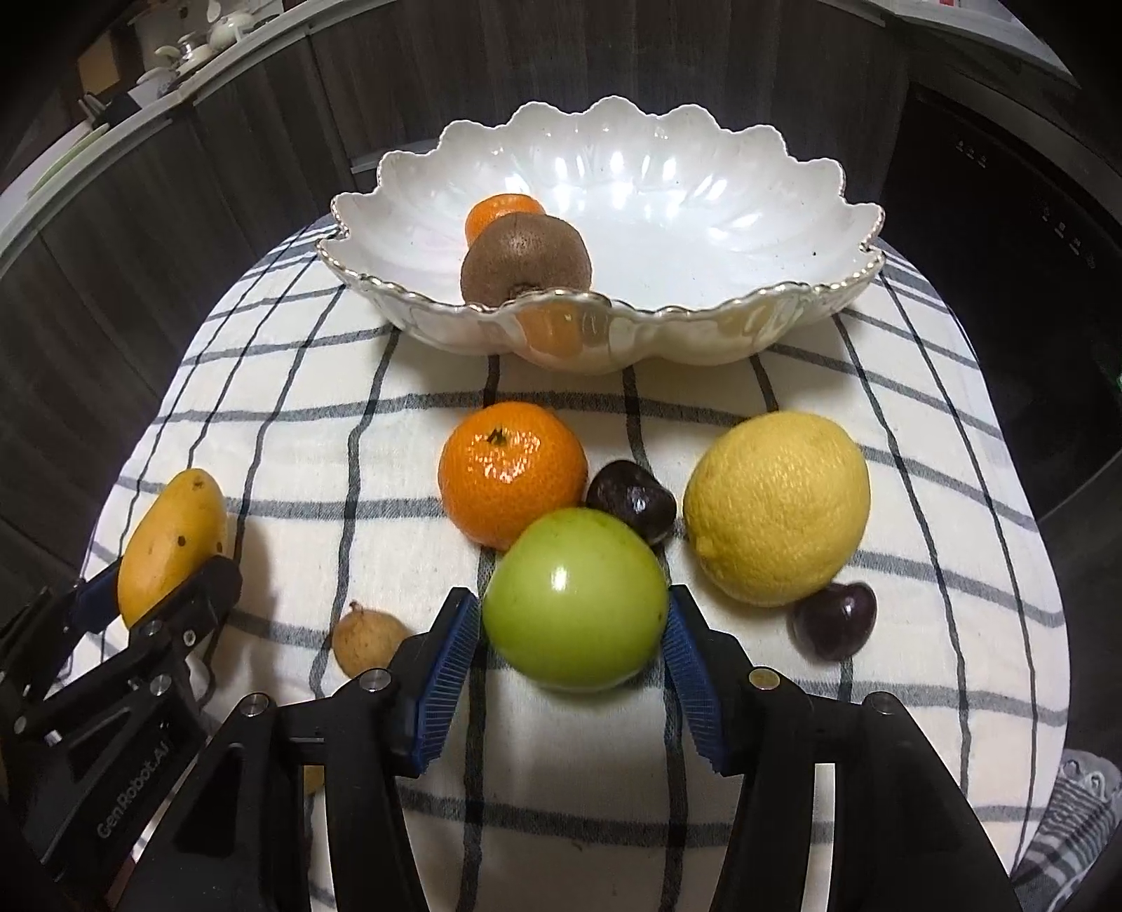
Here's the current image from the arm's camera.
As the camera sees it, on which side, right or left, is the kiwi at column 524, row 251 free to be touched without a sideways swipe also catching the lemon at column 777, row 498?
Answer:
left
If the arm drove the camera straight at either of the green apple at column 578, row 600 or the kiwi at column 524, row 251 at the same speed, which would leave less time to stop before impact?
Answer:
the green apple
